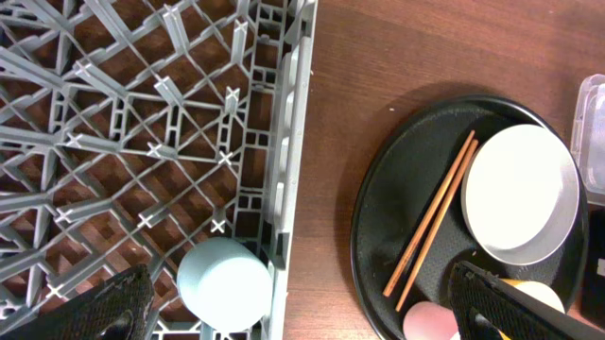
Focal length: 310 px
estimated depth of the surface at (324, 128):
0.358 m
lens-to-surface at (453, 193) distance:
0.391 m
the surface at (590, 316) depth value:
0.444 m
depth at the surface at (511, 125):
0.418 m
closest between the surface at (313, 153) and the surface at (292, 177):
the surface at (292, 177)
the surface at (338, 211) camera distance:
0.363 m
